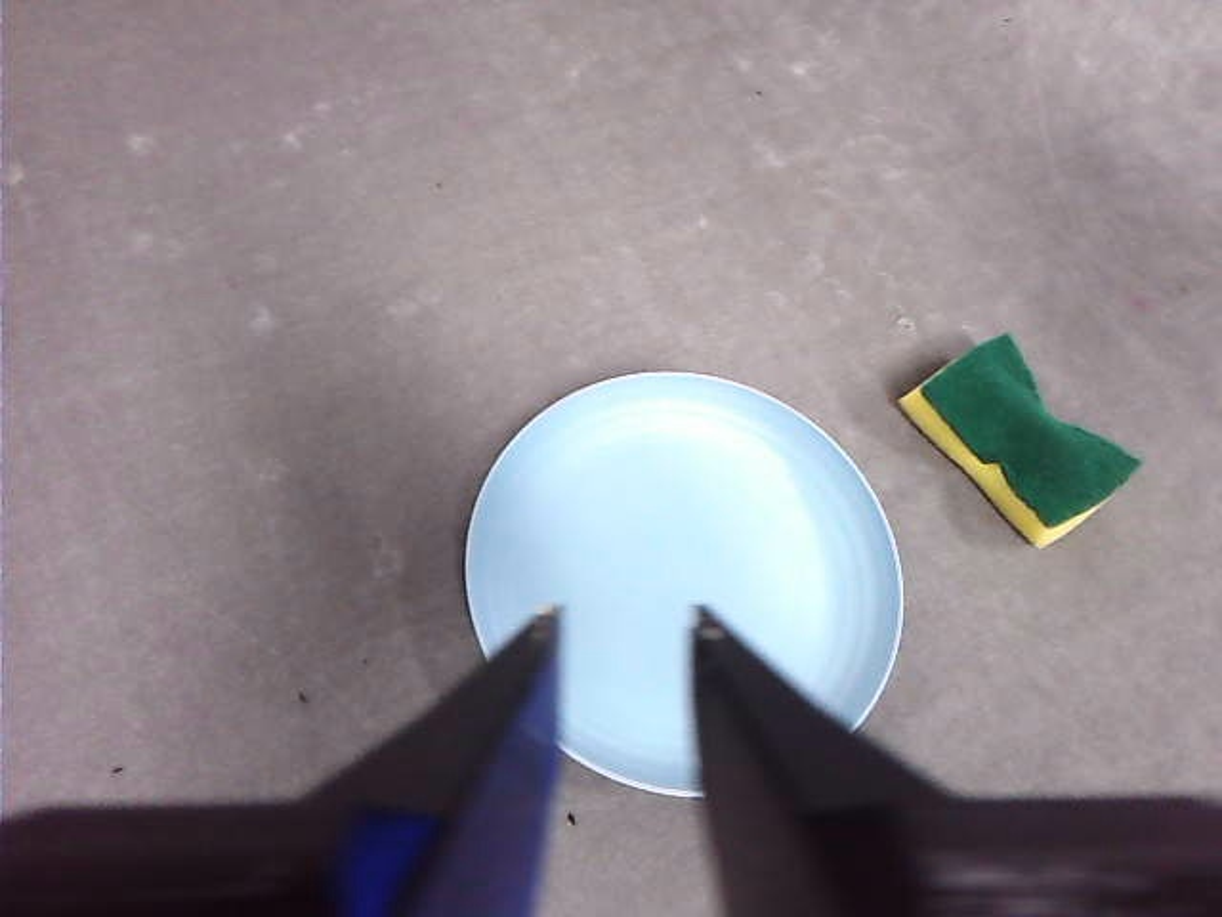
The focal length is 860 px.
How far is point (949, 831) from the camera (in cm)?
5.5
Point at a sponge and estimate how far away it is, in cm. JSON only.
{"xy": [1045, 469], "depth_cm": 43.7}
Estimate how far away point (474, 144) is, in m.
0.531
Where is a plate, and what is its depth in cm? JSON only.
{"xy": [659, 495], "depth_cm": 43.5}
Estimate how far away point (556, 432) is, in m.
0.426
